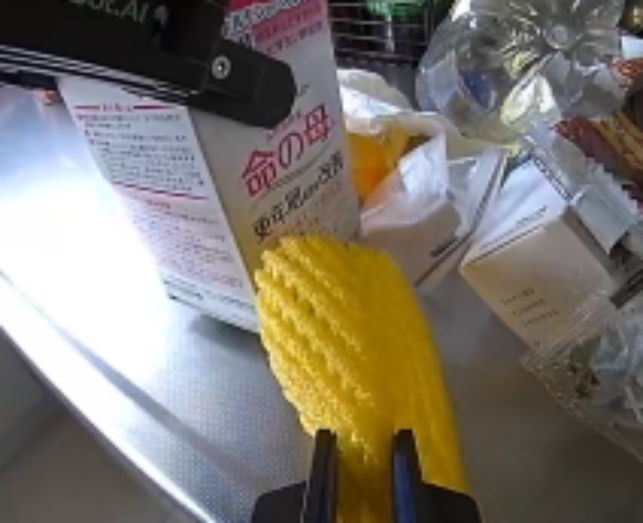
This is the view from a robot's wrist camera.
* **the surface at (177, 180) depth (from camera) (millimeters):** 150
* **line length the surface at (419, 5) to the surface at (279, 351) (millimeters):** 296
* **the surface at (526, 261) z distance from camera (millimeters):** 152
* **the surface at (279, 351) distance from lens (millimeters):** 137
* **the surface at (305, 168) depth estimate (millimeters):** 167
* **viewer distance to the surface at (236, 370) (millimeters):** 193
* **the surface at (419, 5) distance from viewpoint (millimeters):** 344
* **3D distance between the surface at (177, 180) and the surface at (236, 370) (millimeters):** 76
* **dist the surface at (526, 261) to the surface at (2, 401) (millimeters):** 1237
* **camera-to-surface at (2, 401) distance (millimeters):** 1060
